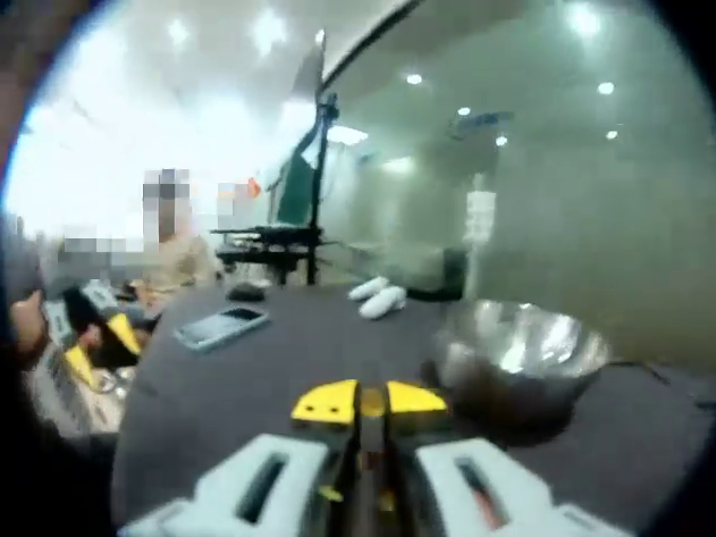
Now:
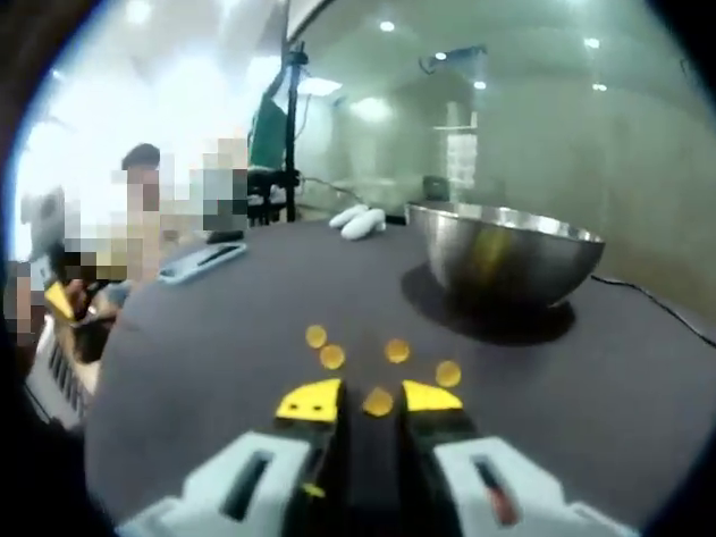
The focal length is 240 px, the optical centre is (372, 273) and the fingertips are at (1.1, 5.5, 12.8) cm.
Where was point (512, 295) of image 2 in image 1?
[519, 413]
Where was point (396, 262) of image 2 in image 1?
[415, 348]
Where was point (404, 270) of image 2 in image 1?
[421, 360]
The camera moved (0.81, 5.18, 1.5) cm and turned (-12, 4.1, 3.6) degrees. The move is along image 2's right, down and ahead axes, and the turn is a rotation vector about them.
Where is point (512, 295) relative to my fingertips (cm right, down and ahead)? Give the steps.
Match in image 1: (519, 413)
Lens distortion: too large to triangulate
Depth by eye ~ 14.4 cm
Right of the camera ~ 9.6 cm
Down from the camera ~ 1.6 cm
From the fingertips = (right, down, depth) - fingertips = (9.6, 1.6, 14.4) - (1.1, 5.5, 12.8) = (8.5, -3.9, 1.6) cm
If I closed now, would that point be between the fingertips? no
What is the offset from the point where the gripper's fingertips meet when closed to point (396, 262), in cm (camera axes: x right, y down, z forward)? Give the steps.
Match in image 1: (415, 348)
Lens distortion: too large to triangulate
Depth by eye ~ 34.0 cm
Right of the camera = (x - centre x) * depth / focal length = (396 - 372) * 34.0 / 240 = 3.4 cm
Down from the camera = (y - centre y) * depth / focal length = (262 - 273) * 34.0 / 240 = -1.6 cm
From the fingertips = (right, down, depth) - fingertips = (3.4, -1.6, 34.0) - (1.1, 5.5, 12.8) = (2.3, -7.1, 21.2) cm
If I closed now, would that point be between the fingertips? no
